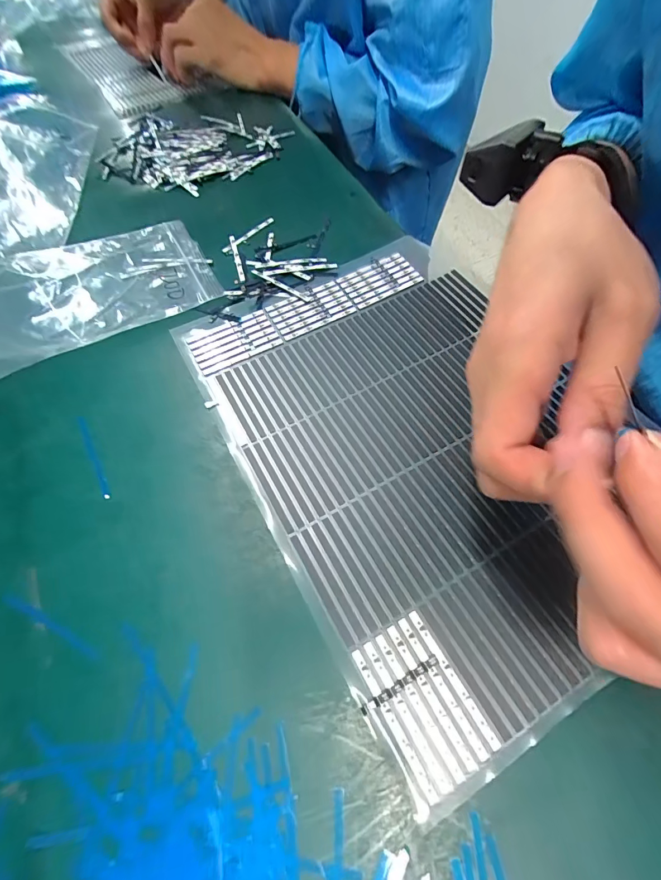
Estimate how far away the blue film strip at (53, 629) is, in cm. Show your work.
Edges: (4, 595), (99, 657)
Actual size: about 5.4 cm
Size in pixels = sqrt((99 - 4)^2 + (657 - 595)^2) = 113 px
Focal length: about 390 px
Depth = focal length * actual size / size in pixels = 390 * 5.4 / 113 = 18.6 cm
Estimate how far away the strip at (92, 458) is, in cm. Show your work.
Edges: (79, 417), (109, 500)
Actual size: about 5.3 cm
Size in pixels = sqrt((109 - 79)^2 + (500 - 417)^2) = 88 px
Depth = focal length * actual size / size in pixels = 390 * 5.3 / 88 = 23.5 cm
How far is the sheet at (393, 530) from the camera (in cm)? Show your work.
Edges: (308, 288), (535, 745)
Actual size: about 32.1 cm
Size in pixels = sqrt((535 - 308)^2 + (745 - 288)^2) = 510 px
Depth = focal length * actual size / size in pixels = 390 * 32.1 / 510 = 24.5 cm
